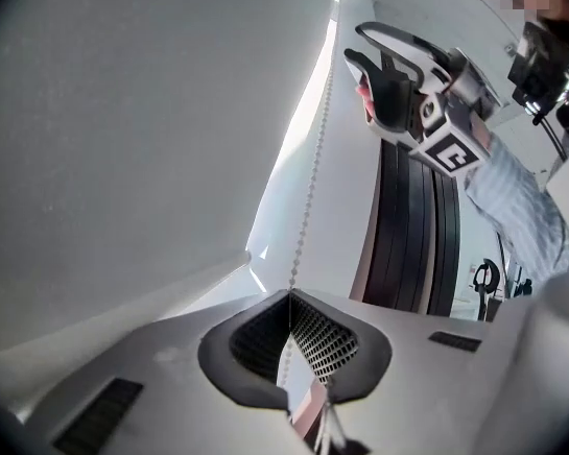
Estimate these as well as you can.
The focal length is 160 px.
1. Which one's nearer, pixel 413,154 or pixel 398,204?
It looks like pixel 413,154 is nearer.
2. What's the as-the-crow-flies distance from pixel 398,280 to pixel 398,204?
Close to 14.9 cm.
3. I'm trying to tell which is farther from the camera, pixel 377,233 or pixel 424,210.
Pixel 424,210 is more distant.
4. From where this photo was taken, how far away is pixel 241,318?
The camera is 7.2 cm from pixel 241,318.
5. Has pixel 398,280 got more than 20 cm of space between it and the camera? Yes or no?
Yes
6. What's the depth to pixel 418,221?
About 37.0 cm from the camera.
